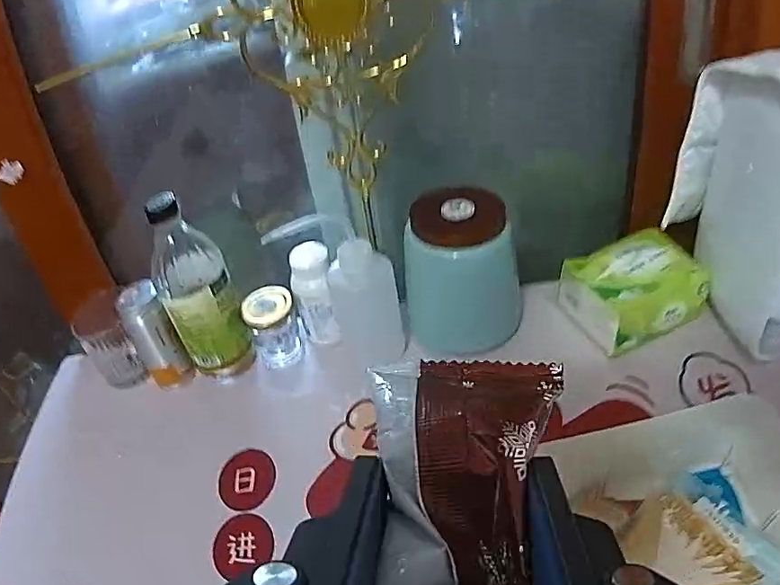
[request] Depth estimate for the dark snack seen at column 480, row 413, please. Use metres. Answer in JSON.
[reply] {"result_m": 0.124}
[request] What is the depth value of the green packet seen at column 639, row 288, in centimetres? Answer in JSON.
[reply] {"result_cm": 50.2}
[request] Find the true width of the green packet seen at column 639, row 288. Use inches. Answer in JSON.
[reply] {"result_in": 4.0}
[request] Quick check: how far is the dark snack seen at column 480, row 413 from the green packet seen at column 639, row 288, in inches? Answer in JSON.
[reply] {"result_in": 16.6}
